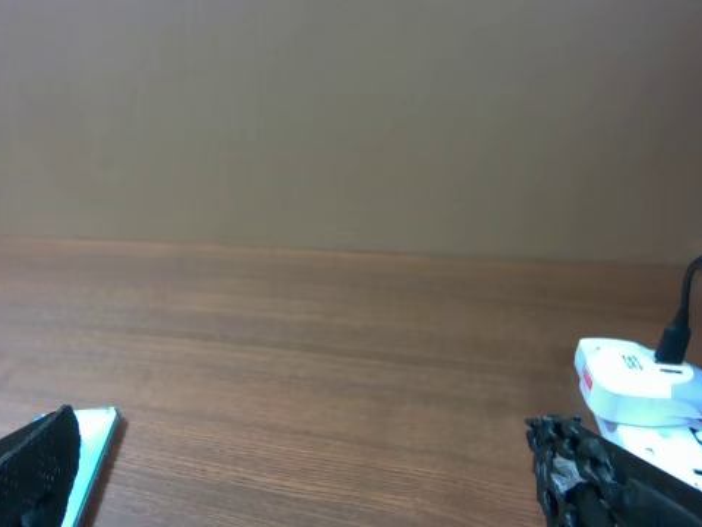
Q: How far from the camera would you say the point at (111, 485) is (millimeters)? Return JSON.
A: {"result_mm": 302}
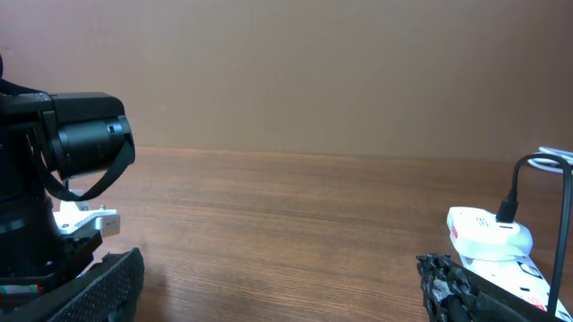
Q: How far from the camera would you say the point at (175, 263) is (millimeters)? Return JSON.
A: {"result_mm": 361}
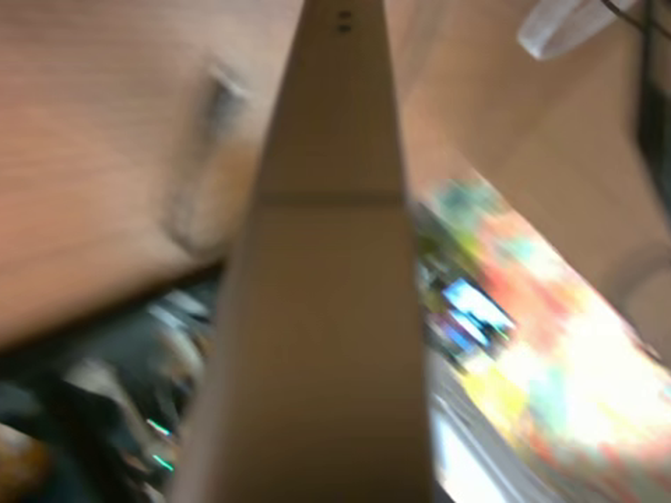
Q: How far from the camera would you say the point at (586, 400) is (millimeters)? Return JSON.
A: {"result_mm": 2463}
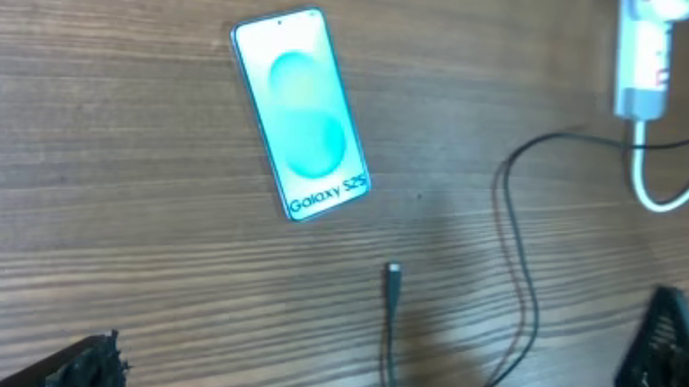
Q: How far from the camera would you say the point at (285, 182) is (millimeters)? Return JSON.
A: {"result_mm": 414}
